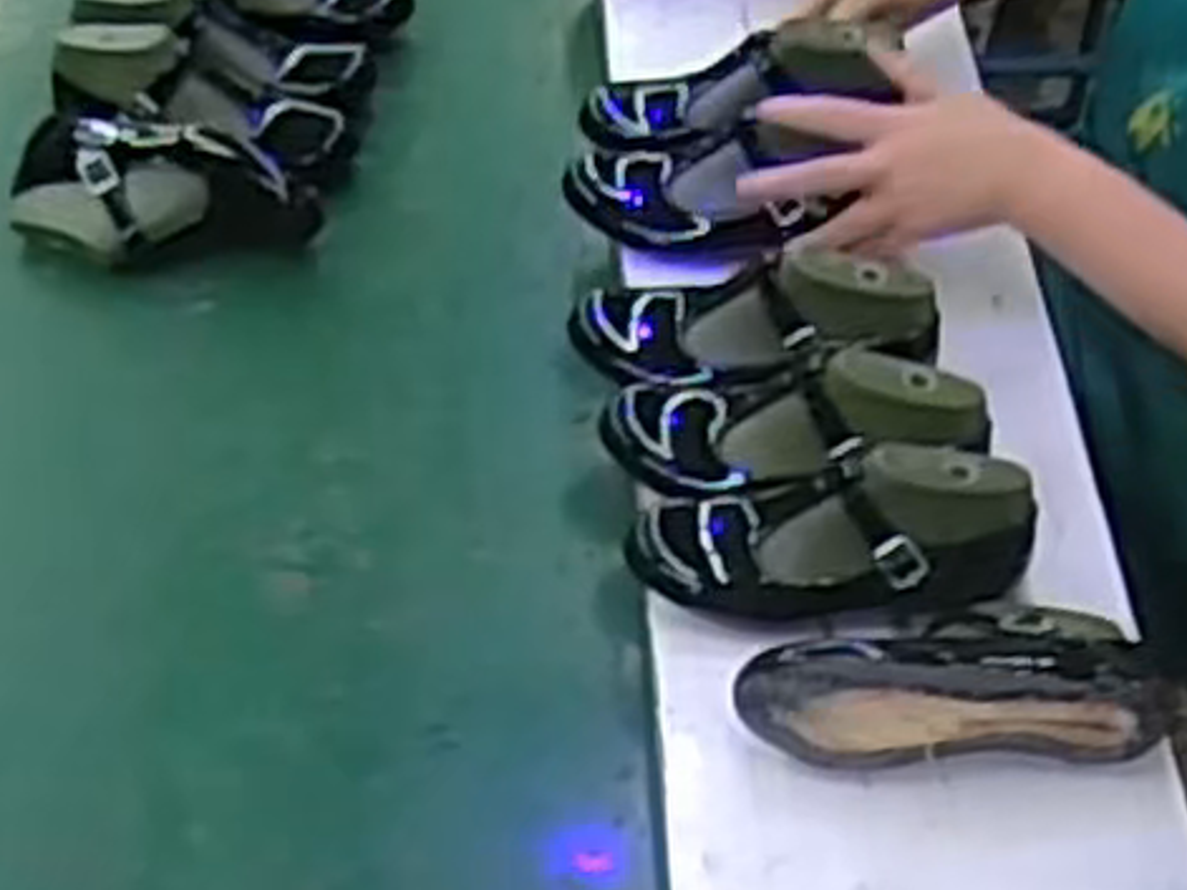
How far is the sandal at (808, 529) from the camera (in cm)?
90.9
